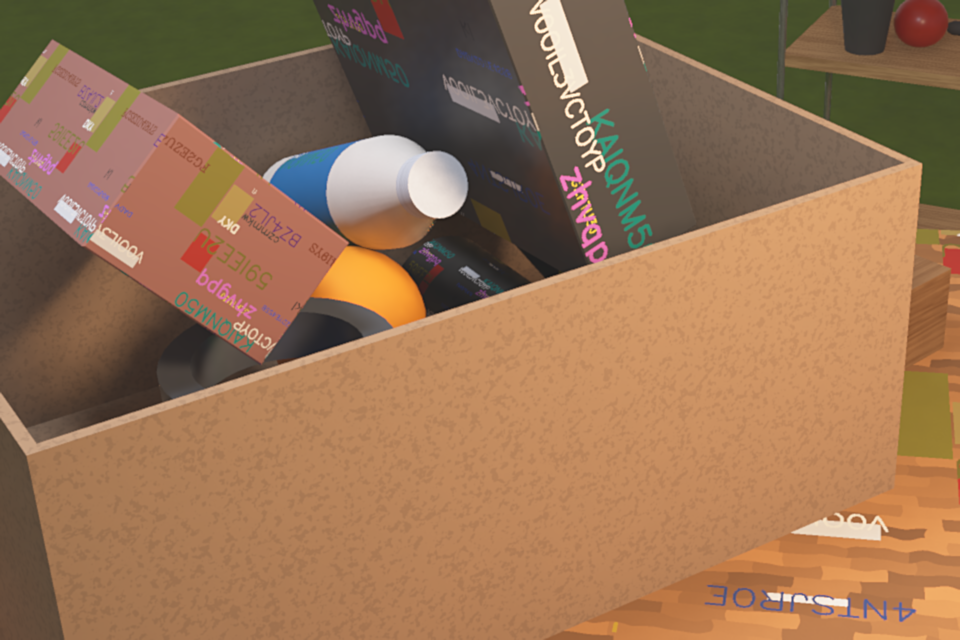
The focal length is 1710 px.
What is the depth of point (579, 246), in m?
0.75
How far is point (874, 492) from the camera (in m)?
0.81
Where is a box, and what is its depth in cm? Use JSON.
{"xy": [162, 201], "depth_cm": 67.6}
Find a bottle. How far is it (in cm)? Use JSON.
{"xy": [374, 189], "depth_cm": 78.7}
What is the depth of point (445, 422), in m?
0.66
